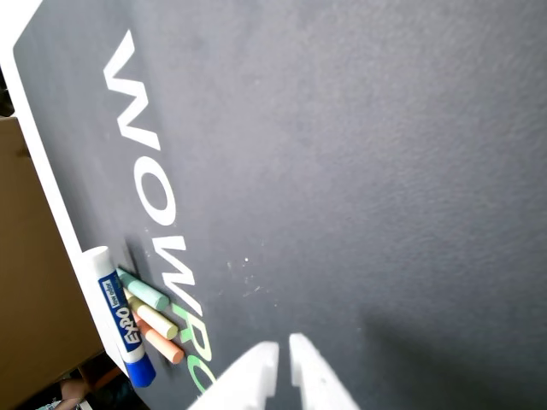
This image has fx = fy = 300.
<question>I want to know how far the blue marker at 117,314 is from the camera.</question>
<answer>That's 21.4 centimeters.</answer>
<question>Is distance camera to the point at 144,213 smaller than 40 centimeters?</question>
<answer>yes</answer>
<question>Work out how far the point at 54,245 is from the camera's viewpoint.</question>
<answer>About 44.9 centimeters from the camera.</answer>
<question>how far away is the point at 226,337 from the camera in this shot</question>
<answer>16.1 centimeters, roughly.</answer>
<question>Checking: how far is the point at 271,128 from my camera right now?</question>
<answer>Around 9.4 centimeters.</answer>
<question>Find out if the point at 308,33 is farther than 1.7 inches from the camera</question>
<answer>yes</answer>
